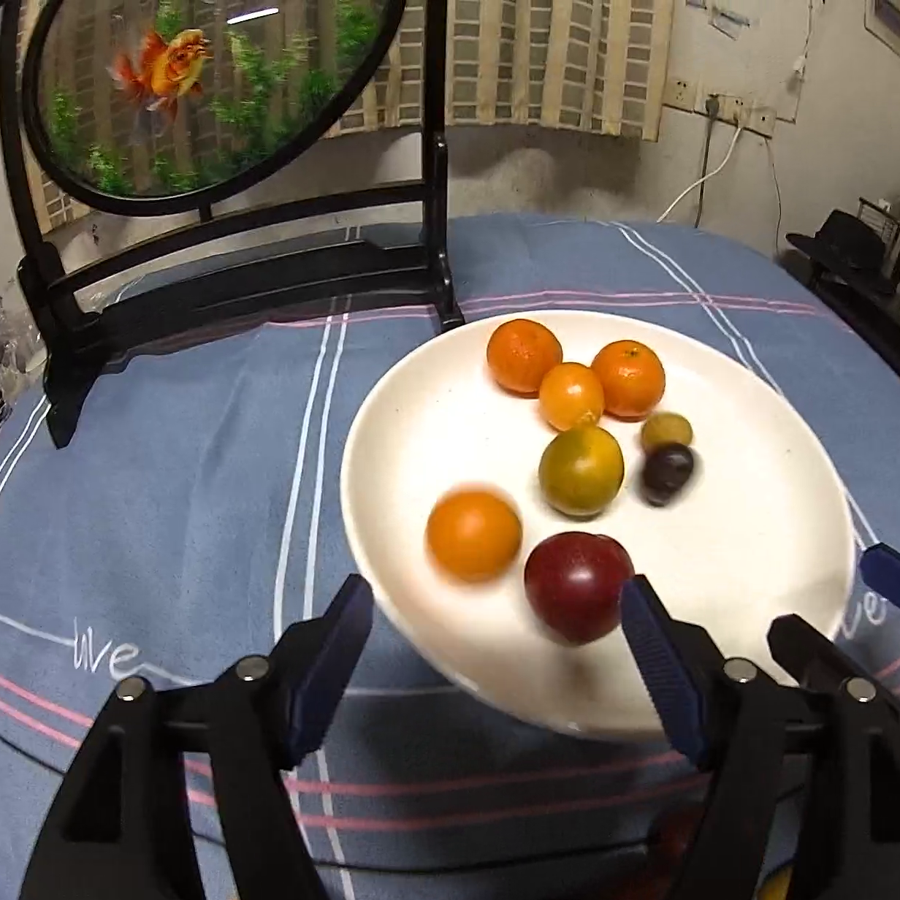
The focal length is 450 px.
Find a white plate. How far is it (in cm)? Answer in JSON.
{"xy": [752, 546], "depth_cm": 19.9}
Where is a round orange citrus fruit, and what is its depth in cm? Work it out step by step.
Position in the image: (521, 351)
Edges: (498, 383), (543, 326)
Size in pixels = √((543 − 498)² + (383 − 326)²) = 73 px
True size ≈ 4.2 cm
Distance = focal length × true size / size in pixels = 450 × 4.2 / 73 = 25.9 cm
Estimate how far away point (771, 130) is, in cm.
73.8
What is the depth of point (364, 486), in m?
0.187
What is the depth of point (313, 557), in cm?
19.0
